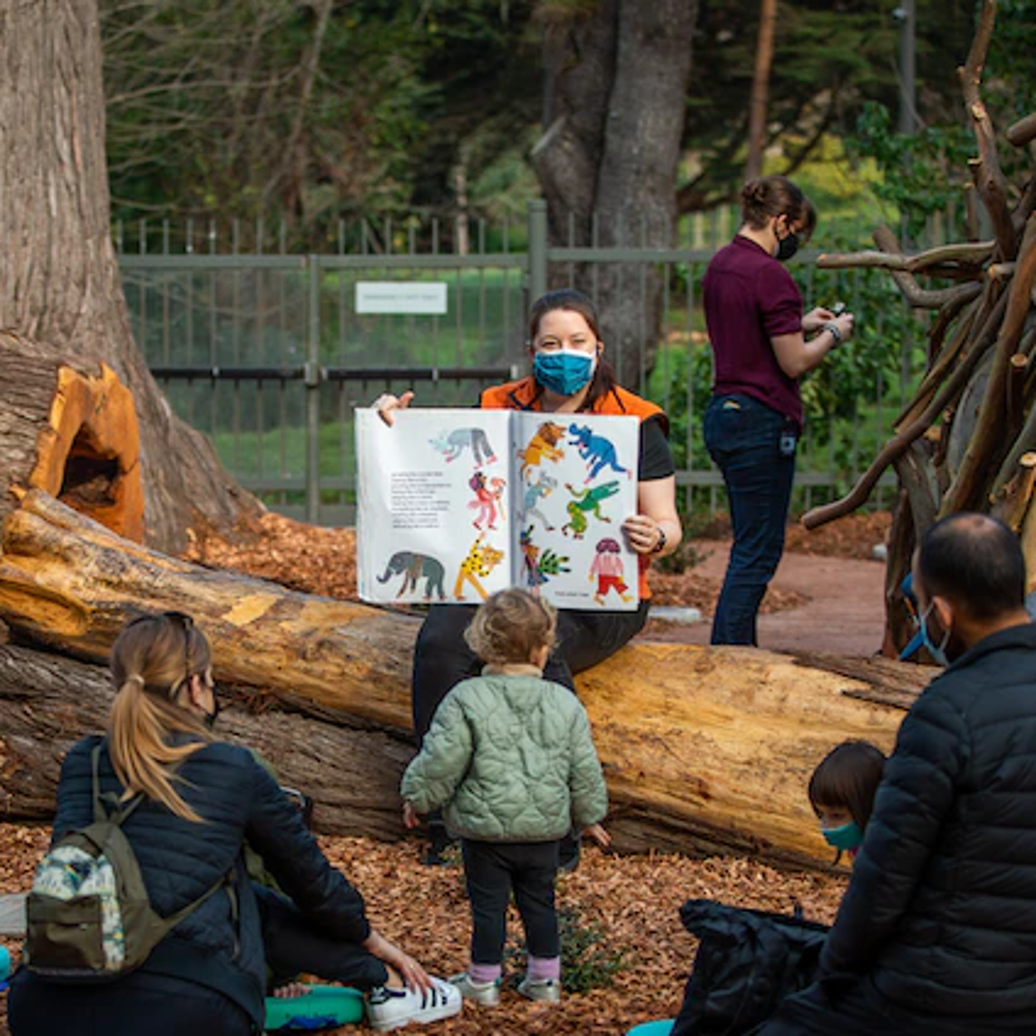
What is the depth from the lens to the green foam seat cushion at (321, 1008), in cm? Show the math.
Edges: (265, 1010), (364, 1004)
Actual span across the line of sight ≈ 22.8 cm
Apparent span = sqrt((364 - 265)^2 + (1010 - 1004)^2) = 99 px
Focal length ≈ 2100 px
Depth = focal length * actual span / apparent span = 2100 * 22.8 / 99 = 483.6 cm
